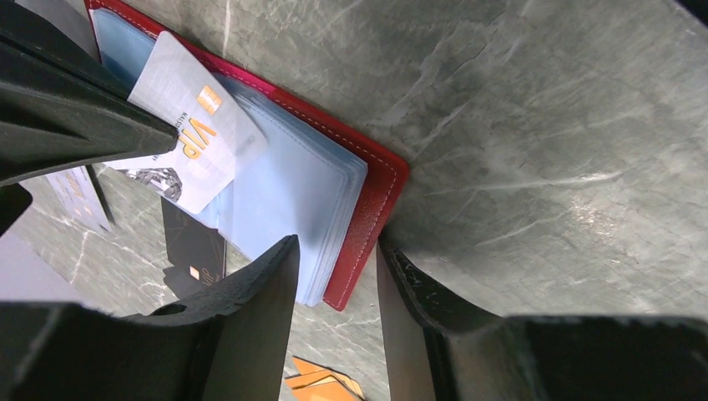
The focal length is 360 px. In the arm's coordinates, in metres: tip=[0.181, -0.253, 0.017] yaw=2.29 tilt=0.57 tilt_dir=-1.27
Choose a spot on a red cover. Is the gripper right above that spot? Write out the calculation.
Red cover: pixel (386, 177)
Where the gripper would land: (338, 245)
Gap right in the image ≈ 0.015 m
Gap up in the image ≈ 0.034 m
Image right, in the arm's axes = (cos(yaw), sin(yaw)) = (cos(2.29), sin(2.29)) = (-0.659, 0.752)
Image up, in the arm's axes = (-sin(yaw), cos(yaw)) = (-0.752, -0.659)
Move = gap right * image right + gap up * image up = 0.015 * (-0.659, 0.752) + 0.034 * (-0.752, -0.659) = (-0.035, -0.011) m
New position = tip + move = (0.181, -0.253) + (-0.035, -0.011) = (0.146, -0.264) m
Distance to move = sqrt((-0.035)^2 + (-0.011)^2) = 0.037 m
Lined up (within 0.02 m)? 0.037 >= 0.02, so no
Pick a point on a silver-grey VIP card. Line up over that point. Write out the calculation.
Silver-grey VIP card: pixel (72, 184)
Where the gripper would land: (338, 245)
Gap right in the image ≈ -0.260 m
Gap up in the image ≈ -0.065 m (measured in the arm's xy plane; from this camera angle, the point appears above the landing spot)
Image right, in the arm's axes = (cos(yaw), sin(yaw)) = (cos(2.29), sin(2.29)) = (-0.659, 0.752)
Image up, in the arm's axes = (-sin(yaw), cos(yaw)) = (-0.752, -0.659)
Move = gap right * image right + gap up * image up = -0.260 * (-0.659, 0.752) + (-0.065) * (-0.752, -0.659) = (0.220, -0.153) m
New position = tip + move = (0.181, -0.253) + (0.220, -0.153) = (0.401, -0.406) m
Distance to move = sqrt(0.220^2 + (-0.153)^2) = 0.268 m
Lined up to begin with (within 0.02 m)? 0.268 >= 0.02, so no
